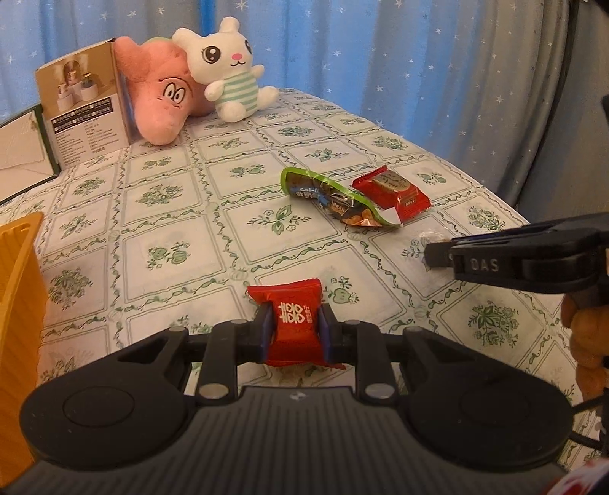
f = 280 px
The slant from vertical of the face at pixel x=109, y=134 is 3 deg.
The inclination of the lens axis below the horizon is 46 deg.
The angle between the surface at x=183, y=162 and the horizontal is 0 deg.
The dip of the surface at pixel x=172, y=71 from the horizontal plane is 72 deg.
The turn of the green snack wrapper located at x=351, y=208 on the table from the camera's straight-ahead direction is 61 deg.
